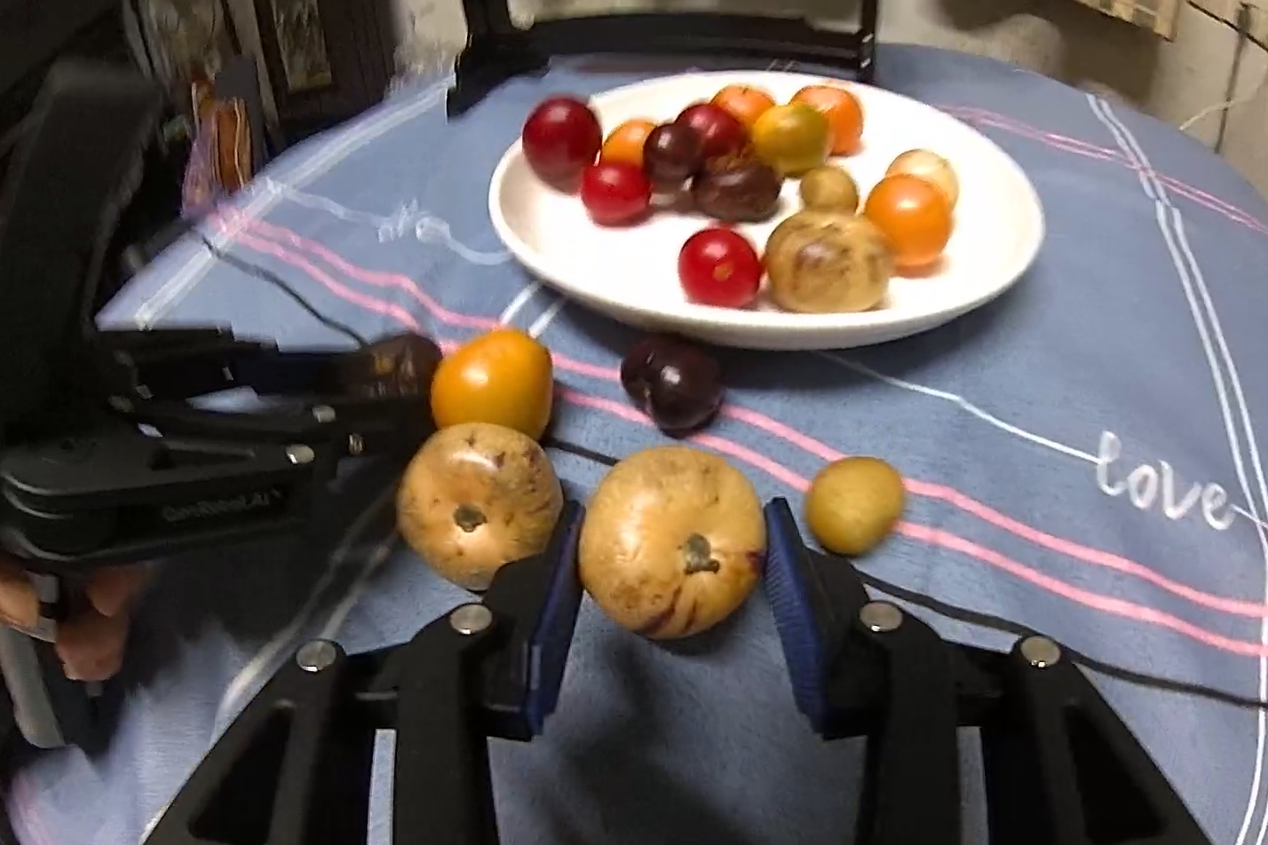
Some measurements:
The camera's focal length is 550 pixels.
Pushing the tan round fruit at (673, 528) to the yellow fruit at (495, 376) moves it, in depth from the camera, farther
the depth move for the tan round fruit at (673, 528) to reach the white oval plate at (619, 272), relative to the camera, is farther
Pushing the tan round fruit at (673, 528) to the dark purple fruit at (668, 376) moves it, in depth from the camera, farther
